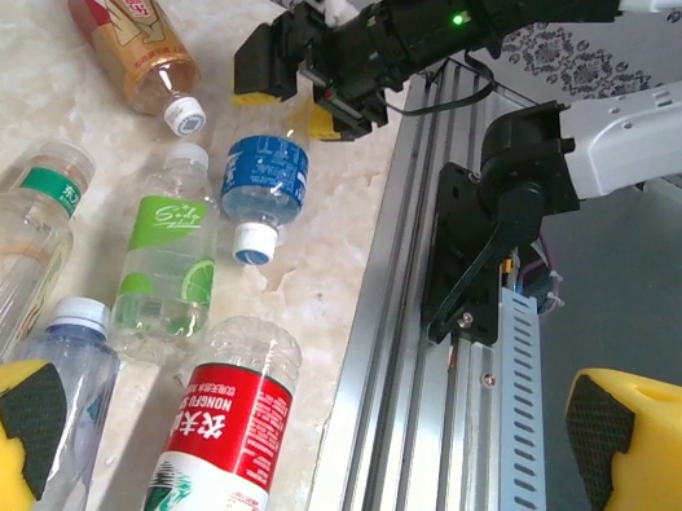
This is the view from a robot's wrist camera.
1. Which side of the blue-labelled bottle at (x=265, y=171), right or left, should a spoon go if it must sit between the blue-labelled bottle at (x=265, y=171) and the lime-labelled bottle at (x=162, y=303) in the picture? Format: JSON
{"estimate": "left"}
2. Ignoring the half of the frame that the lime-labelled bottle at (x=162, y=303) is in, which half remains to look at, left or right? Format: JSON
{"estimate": "right"}
